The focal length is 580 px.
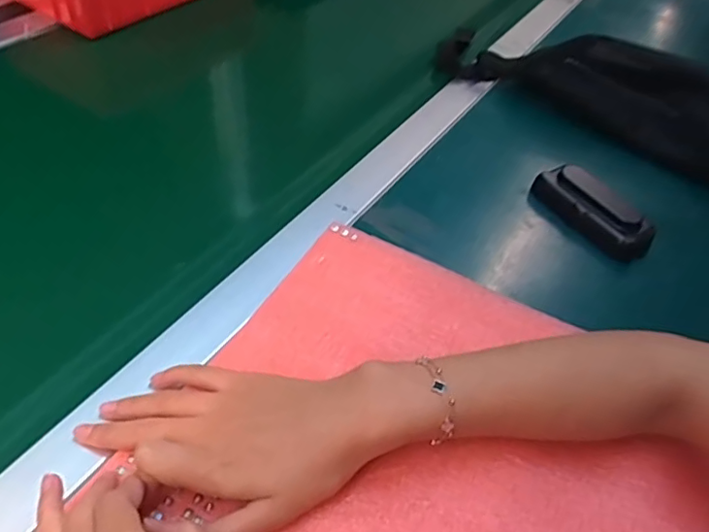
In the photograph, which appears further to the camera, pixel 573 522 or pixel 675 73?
pixel 675 73

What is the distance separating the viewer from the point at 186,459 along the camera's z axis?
0.967 ft

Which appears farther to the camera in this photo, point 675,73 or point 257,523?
point 675,73

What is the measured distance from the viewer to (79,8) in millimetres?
643

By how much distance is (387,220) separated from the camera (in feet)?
1.58

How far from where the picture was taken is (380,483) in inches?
12.82

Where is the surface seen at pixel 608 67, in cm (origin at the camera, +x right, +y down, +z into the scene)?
(25.5, -19.9, 58.7)

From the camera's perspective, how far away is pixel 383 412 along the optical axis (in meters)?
0.30

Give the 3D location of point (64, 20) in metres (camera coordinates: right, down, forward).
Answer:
(-0.329, -0.277, 0.662)

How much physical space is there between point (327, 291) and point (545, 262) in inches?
7.28

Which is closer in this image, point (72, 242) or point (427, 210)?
point (427, 210)

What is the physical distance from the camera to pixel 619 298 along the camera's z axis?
1.496 feet

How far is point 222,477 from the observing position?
0.957ft

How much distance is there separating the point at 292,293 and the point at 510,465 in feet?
0.58

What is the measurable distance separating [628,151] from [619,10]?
1.202 feet

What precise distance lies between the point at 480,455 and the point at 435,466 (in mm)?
28

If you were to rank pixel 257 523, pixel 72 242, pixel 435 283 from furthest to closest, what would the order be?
pixel 72 242 → pixel 435 283 → pixel 257 523

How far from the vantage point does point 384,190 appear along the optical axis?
1.635ft

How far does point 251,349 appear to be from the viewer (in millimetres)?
377

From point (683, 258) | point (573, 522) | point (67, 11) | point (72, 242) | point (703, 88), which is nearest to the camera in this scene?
point (573, 522)

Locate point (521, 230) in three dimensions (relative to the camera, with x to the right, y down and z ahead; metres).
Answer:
(0.142, -0.030, 0.496)

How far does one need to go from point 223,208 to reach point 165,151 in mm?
221

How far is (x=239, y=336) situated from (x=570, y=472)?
0.22 metres
